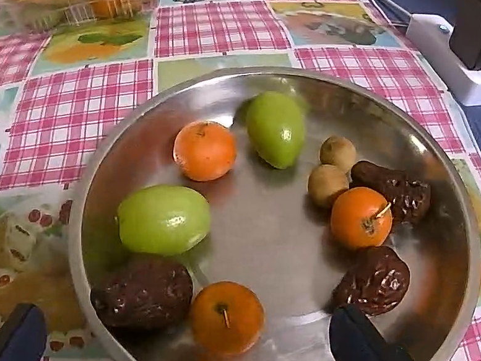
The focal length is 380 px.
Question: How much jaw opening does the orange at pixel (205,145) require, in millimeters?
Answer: 38mm

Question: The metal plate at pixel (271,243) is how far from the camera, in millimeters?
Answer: 218mm

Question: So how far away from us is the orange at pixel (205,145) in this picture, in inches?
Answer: 8.9in

